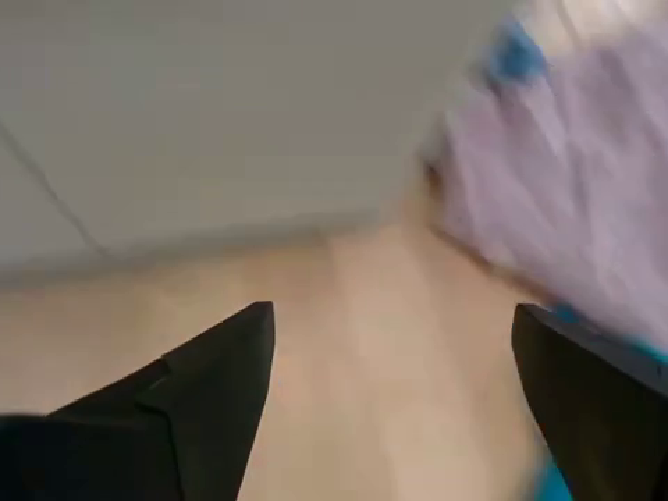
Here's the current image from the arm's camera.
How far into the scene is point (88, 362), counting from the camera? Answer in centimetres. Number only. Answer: 18.6
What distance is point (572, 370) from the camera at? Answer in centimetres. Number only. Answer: 8.1
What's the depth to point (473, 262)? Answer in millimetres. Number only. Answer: 243
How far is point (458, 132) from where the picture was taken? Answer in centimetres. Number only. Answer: 24.2
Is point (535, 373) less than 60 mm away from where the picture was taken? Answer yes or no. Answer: No.
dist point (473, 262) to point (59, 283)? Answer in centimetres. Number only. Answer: 19.8
